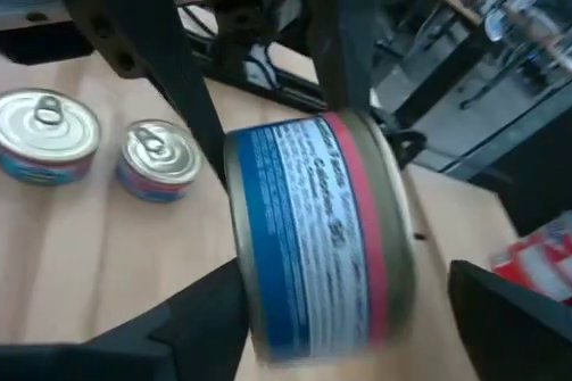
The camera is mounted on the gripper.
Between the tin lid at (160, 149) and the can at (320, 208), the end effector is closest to the can.
